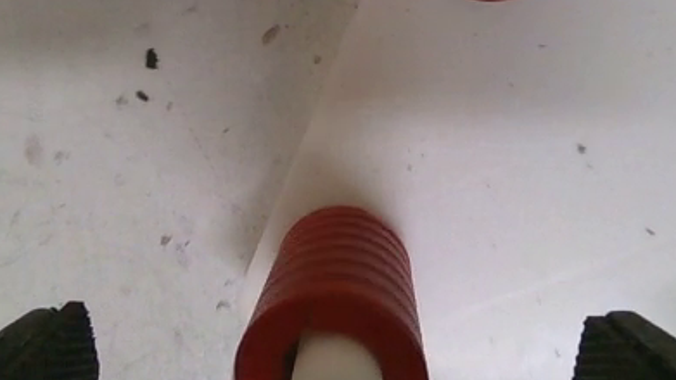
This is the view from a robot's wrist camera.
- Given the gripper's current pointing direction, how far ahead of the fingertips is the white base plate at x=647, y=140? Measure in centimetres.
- roughly 6.0 centimetres
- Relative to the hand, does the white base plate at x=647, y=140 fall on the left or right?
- right
